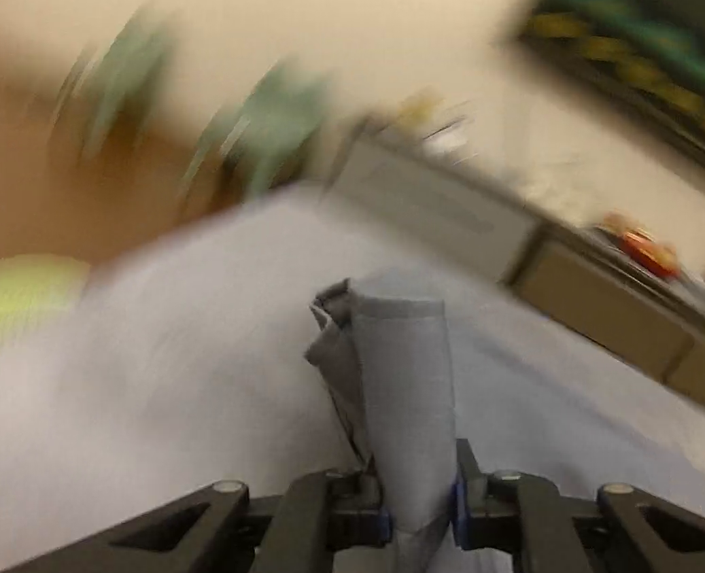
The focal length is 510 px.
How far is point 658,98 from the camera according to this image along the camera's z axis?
1394 mm

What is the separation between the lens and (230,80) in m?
1.903

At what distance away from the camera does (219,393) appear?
290 millimetres

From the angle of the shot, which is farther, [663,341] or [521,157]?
[521,157]

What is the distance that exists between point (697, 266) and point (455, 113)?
106.4 cm

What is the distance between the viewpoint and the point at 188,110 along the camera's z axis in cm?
199.8

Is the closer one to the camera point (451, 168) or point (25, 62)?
point (451, 168)

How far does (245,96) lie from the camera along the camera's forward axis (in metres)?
1.908

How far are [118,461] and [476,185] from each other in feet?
4.441

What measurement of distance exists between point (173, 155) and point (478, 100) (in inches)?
46.28

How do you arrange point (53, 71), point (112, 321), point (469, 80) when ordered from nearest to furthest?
point (112, 321), point (469, 80), point (53, 71)

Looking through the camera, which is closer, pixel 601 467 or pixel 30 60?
pixel 601 467

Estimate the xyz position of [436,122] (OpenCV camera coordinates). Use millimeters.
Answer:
(277, -577, 1703)

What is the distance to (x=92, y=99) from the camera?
1.844 metres

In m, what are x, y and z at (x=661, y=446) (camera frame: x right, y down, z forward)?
(0.296, 0.150, 0.409)

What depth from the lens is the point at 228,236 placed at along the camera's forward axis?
1.582ft

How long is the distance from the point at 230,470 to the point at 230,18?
2.014 meters

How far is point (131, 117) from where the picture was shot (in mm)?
2006

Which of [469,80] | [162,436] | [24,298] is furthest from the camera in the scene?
[469,80]

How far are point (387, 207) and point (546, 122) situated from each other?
2.149 feet

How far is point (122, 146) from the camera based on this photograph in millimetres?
1797

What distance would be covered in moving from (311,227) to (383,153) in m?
0.993

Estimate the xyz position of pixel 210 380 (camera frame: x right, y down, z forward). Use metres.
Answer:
(-0.087, 0.055, 0.297)
